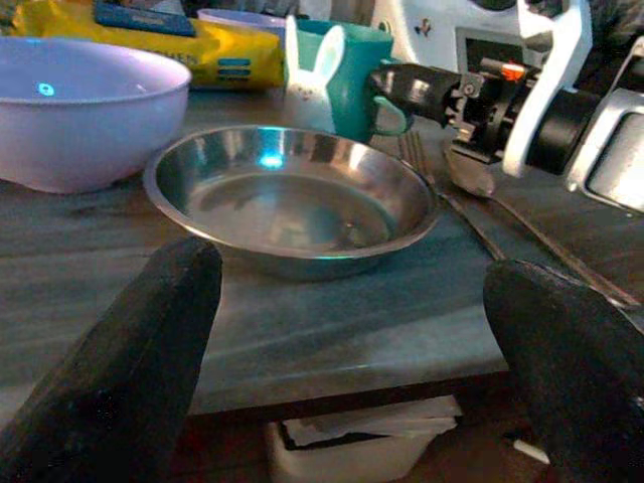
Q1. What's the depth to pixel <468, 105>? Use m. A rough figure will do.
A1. Roughly 0.23 metres from the viewpoint.

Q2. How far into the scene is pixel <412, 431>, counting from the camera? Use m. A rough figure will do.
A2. I'd estimate 0.68 metres.

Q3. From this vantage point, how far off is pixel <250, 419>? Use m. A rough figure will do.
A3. Roughly 0.15 metres.

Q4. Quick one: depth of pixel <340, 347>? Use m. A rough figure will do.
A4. About 0.16 metres.

